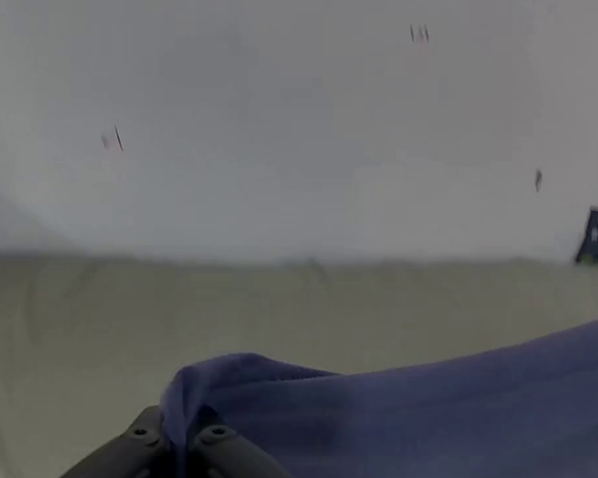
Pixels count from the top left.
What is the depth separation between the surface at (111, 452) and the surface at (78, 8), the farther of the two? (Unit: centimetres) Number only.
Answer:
50.7
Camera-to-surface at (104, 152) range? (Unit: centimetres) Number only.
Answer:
74.3
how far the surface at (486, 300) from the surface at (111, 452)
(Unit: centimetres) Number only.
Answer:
70.2
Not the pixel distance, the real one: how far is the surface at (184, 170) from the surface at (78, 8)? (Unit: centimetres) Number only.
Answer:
42.7
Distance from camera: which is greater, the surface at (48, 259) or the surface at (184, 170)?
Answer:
surface at (184, 170)
